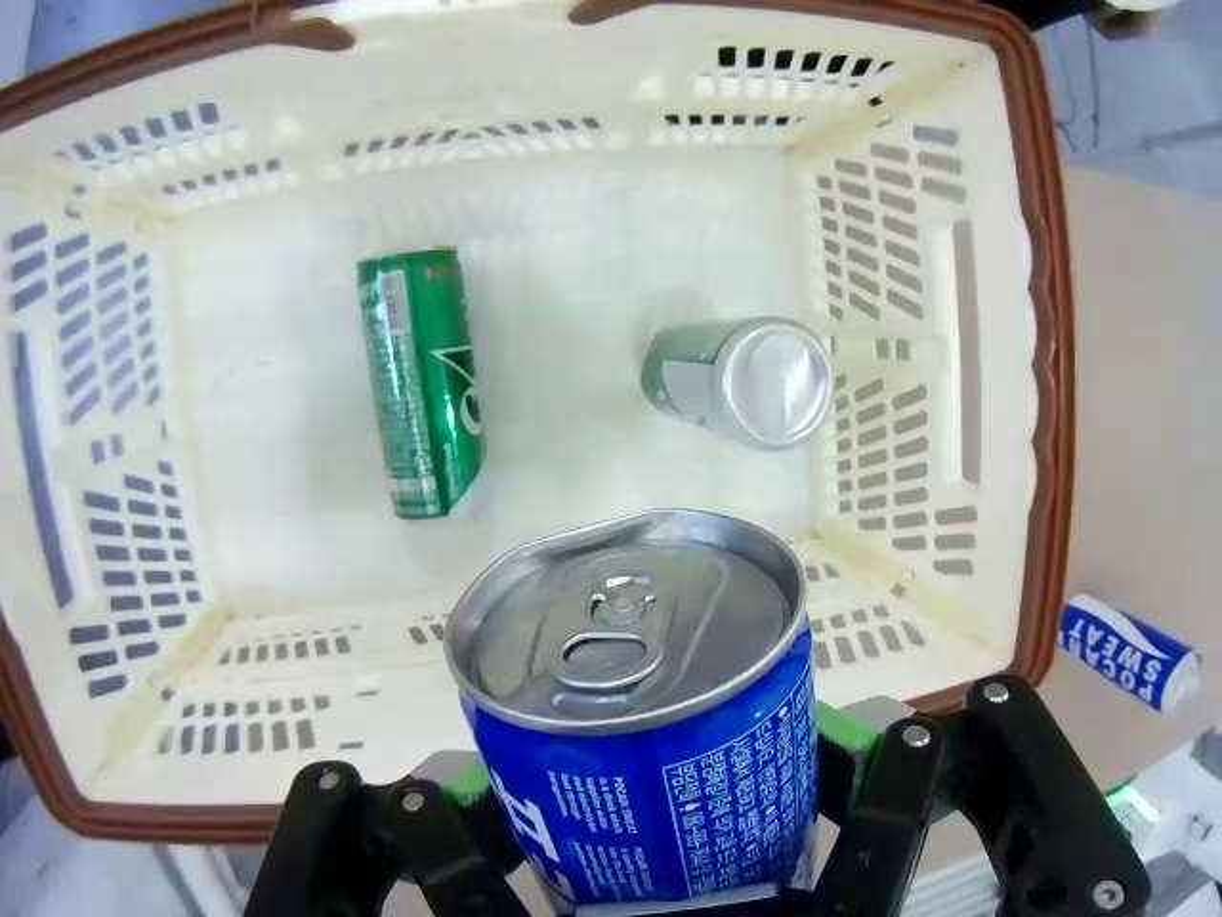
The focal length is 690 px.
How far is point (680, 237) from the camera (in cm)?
36.9
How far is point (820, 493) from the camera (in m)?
0.40
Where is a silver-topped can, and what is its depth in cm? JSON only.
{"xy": [739, 377], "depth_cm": 25.4}
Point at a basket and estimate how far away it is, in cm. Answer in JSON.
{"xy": [917, 381], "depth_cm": 28.8}
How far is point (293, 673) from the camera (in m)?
0.29
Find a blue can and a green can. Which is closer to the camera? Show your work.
Blue can: at (638, 717), depth ≈ 8.2 cm
Green can: at (421, 377), depth ≈ 31.4 cm
Compare the depths: 8.2 < 31.4
Closer to the camera: blue can
